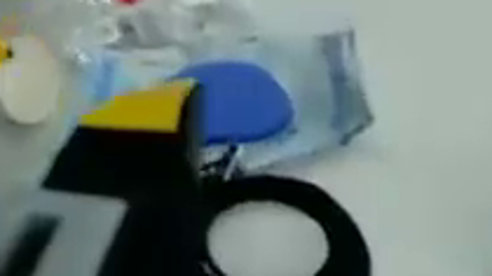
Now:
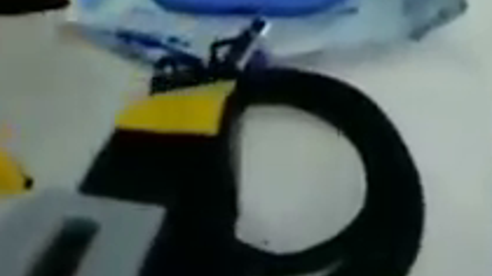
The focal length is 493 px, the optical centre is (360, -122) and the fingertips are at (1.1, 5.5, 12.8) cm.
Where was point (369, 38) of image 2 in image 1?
[310, 148]
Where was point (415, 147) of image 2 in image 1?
[356, 217]
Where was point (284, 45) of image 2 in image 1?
[253, 161]
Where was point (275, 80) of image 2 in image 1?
[251, 183]
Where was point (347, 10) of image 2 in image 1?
[291, 131]
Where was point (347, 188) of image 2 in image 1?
[311, 252]
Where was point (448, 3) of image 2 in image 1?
[361, 118]
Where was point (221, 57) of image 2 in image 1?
[210, 174]
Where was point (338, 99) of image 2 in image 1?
[299, 191]
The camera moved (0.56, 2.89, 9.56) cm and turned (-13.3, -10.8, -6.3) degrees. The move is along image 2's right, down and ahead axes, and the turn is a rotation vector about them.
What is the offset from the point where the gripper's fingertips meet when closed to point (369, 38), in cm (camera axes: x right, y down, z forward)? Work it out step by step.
Same point in image 1: (310, 148)
Lens distortion: too large to triangulate
Depth ~ 19.6 cm
Right of the camera ~ 0.4 cm
Down from the camera ~ 6.6 cm
From the fingertips = (right, down, depth) - fingertips = (0.4, 6.6, 19.6) - (1.1, 5.5, 12.8) = (-0.7, 1.1, 6.8) cm
If I closed now, would that point be between the fingertips? no
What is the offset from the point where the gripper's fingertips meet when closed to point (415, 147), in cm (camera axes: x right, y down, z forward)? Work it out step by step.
Same point in image 1: (356, 217)
Lens distortion: too large to triangulate
Depth ~ 16.6 cm
Right of the camera ~ 2.1 cm
Down from the camera ~ 10.2 cm
From the fingertips = (right, down, depth) - fingertips = (2.1, 10.2, 16.6) - (1.1, 5.5, 12.8) = (1.0, 4.7, 3.8) cm
If I closed now, would that point be between the fingertips? no
